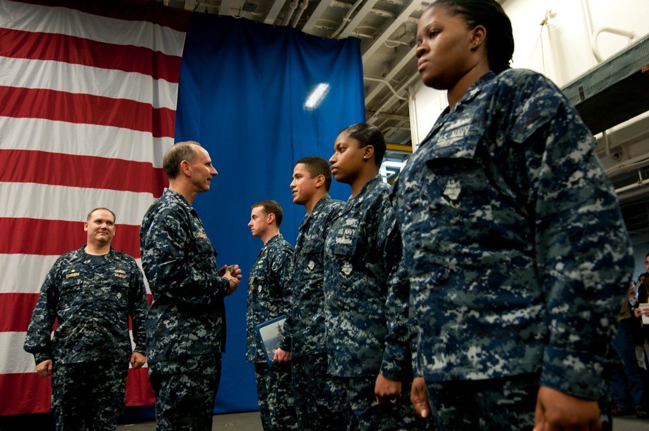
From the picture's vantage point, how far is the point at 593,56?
3.76 meters

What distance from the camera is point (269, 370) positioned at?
2.56 meters

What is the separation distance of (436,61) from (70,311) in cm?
251

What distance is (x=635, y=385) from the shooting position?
3928 millimetres

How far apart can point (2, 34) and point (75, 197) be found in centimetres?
159

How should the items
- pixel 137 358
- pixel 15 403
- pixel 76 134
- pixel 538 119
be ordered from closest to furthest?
pixel 538 119 < pixel 137 358 < pixel 15 403 < pixel 76 134

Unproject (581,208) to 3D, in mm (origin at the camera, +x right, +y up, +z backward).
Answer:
(366, 10, -691)

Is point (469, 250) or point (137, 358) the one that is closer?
point (469, 250)

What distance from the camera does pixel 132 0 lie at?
15.6 feet

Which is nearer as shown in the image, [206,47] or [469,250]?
[469,250]

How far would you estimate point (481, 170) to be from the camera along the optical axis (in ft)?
2.73

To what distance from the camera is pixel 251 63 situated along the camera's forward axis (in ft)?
16.7

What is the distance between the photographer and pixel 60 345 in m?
2.63

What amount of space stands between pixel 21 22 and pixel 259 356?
381 centimetres

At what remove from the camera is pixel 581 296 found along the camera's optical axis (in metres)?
0.66

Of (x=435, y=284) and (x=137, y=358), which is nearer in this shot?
(x=435, y=284)

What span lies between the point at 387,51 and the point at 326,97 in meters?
1.38

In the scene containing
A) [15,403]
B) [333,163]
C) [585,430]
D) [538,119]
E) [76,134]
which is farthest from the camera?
[76,134]

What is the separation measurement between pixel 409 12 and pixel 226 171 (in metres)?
2.56

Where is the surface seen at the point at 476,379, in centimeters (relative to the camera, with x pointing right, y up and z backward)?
(23, -25, -75)

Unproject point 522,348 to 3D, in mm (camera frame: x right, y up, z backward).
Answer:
(293, -197, -719)

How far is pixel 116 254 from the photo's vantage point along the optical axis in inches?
119

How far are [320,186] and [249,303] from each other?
2.92 feet
